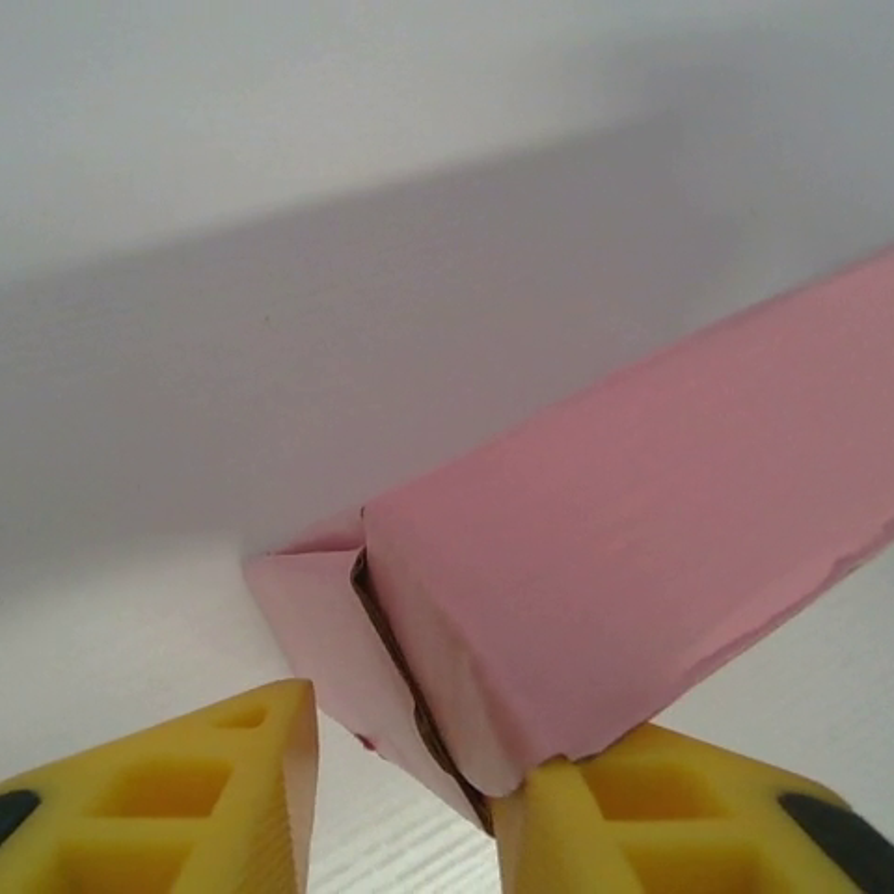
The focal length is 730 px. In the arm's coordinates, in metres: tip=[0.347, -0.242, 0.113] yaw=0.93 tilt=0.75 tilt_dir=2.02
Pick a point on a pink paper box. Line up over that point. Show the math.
Pink paper box: at (576, 568)
Where the gripper would land: (422, 717)
Error right in the image ≈ 0.006 m
Error up in the image ≈ 0.018 m
Image right, in the arm's axes = (cos(yaw), sin(yaw)) = (cos(0.93), sin(0.93)) = (0.598, 0.802)
Image up, in the arm's axes = (-sin(yaw), cos(yaw)) = (-0.802, 0.598)
Move = error right * image right + error up * image up = 0.006 * (0.598, 0.802) + 0.018 * (-0.802, 0.598) = (-0.011, 0.016) m
Goal = tip + move = (0.347, -0.242) + (-0.011, 0.016) = (0.336, -0.226) m
Distance to move = sqrt((-0.011)^2 + 0.016^2) = 0.019 m
Lined up to begin with (within 0.02 m)? 0.019 < 0.02, so yes
